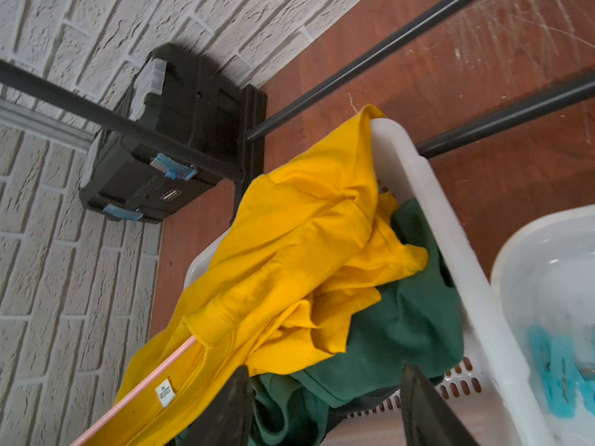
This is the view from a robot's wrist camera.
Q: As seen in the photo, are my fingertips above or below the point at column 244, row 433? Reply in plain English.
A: The fingertips appear above the point at column 244, row 433 in the photo.
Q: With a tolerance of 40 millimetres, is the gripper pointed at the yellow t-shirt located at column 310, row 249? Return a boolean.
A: True
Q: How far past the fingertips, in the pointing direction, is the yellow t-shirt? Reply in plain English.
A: For the fingertips to be even with the yellow t-shirt, the arm must advance 114 millimetres.
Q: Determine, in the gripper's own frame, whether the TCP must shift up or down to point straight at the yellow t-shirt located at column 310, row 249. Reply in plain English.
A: To aim directly at the yellow t-shirt located at column 310, row 249, the end effector must shift, in its own frame, down.
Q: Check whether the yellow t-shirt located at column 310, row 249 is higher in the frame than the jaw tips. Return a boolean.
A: True.
